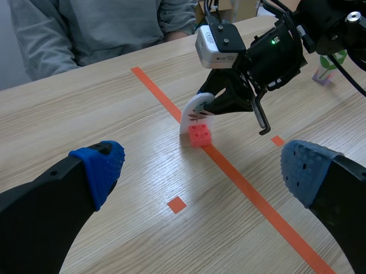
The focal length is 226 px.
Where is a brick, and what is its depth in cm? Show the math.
Location: (199, 135)
Edge pixels: (197, 123), (201, 146)
Apparent size = √((201 − 197)² + (146 − 123)²) = 23 px
True size ≈ 4.0 cm
Depth = focal length × true size / apparent size = 226 × 4.0 / 23 = 39.3 cm
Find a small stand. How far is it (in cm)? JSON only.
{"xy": [327, 65], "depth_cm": 48.2}
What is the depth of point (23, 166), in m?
0.35
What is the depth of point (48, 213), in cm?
7.2
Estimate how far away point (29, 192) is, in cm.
6.5
